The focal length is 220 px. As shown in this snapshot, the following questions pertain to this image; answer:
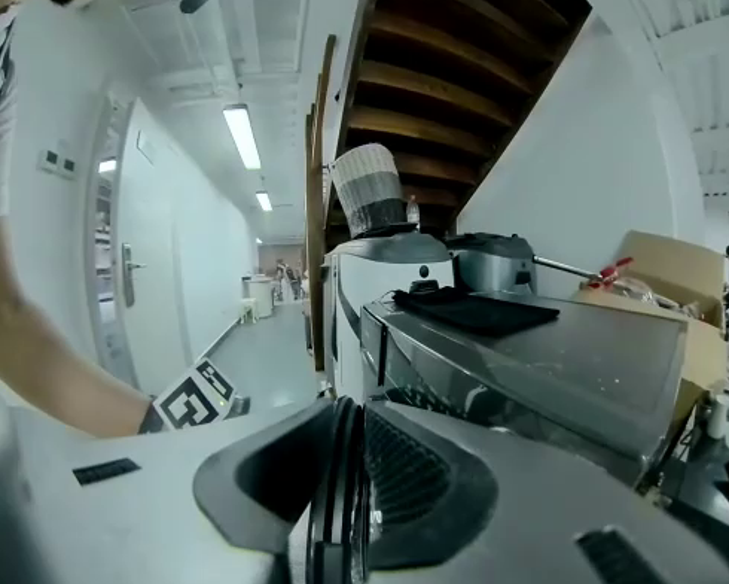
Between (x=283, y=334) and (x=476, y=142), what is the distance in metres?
3.071

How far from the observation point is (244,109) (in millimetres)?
1315

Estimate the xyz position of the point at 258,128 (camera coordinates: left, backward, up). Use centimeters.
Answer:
(116.5, -199.3, 181.4)

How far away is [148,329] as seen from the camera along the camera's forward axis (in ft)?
3.359

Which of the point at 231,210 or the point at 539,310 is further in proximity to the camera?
the point at 231,210

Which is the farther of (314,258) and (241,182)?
(241,182)

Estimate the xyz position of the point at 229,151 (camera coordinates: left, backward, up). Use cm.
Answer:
(173.0, -232.1, 182.6)

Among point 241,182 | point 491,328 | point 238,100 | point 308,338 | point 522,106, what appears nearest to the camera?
point 491,328

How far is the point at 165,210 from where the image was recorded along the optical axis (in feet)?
4.276

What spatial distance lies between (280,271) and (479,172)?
3.341 meters

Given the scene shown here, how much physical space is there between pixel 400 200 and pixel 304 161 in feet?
8.281

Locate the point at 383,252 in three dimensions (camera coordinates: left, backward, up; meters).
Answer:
(-0.075, -0.889, 0.158)

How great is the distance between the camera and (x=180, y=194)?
1.552m

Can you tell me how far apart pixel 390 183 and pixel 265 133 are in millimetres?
2098

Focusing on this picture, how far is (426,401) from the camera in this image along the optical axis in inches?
11.21

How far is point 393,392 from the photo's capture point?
380 mm

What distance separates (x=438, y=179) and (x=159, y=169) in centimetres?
213.3

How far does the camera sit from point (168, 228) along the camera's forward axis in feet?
4.506

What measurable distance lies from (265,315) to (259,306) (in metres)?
0.201

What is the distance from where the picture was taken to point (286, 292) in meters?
3.928

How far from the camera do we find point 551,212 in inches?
48.14

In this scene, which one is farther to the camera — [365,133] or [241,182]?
[241,182]

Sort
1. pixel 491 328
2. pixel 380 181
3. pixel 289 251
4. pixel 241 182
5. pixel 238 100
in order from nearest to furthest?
pixel 491 328 < pixel 380 181 < pixel 238 100 < pixel 241 182 < pixel 289 251
